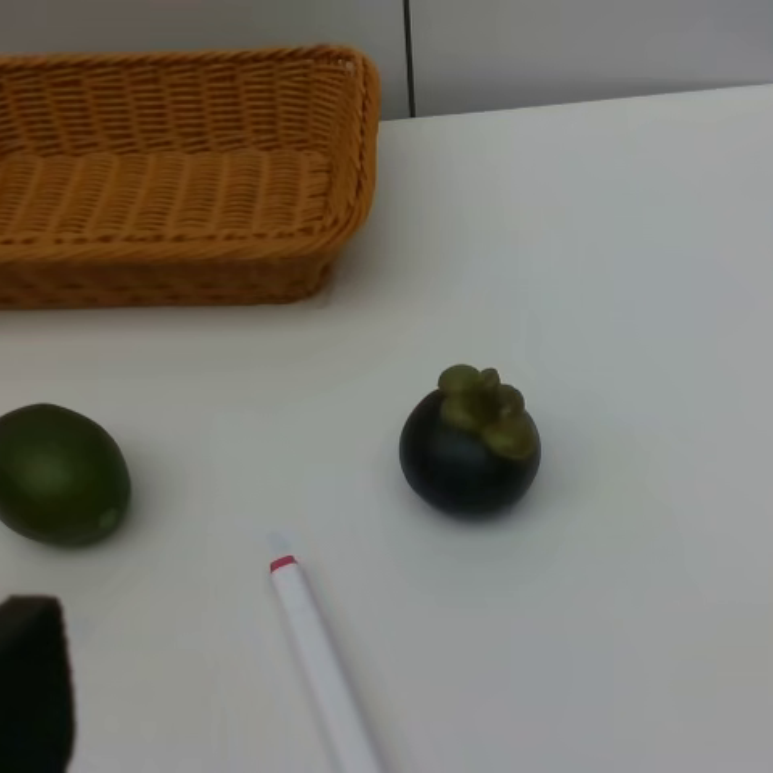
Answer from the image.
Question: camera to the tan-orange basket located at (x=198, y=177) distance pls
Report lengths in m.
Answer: Roughly 0.620 metres from the viewpoint.

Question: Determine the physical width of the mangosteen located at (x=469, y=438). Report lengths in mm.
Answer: I'd put it at 58 millimetres.

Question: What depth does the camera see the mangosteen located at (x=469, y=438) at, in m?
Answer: The camera is 0.403 metres from the mangosteen located at (x=469, y=438).

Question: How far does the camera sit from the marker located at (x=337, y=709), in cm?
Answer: Depth: 36.8 centimetres.

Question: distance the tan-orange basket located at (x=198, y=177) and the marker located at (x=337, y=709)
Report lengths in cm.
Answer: I'd say 37.4 centimetres.

